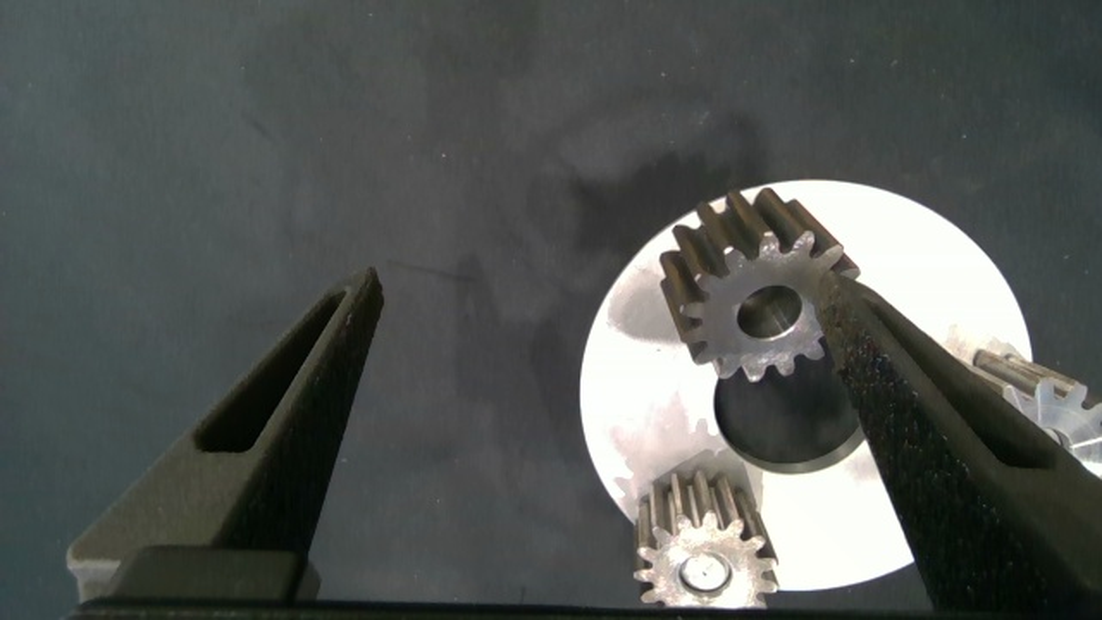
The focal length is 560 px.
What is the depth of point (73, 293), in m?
0.214
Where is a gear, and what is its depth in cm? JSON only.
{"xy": [751, 260], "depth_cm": 11.5}
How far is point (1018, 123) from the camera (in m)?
0.160
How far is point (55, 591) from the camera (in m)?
0.246
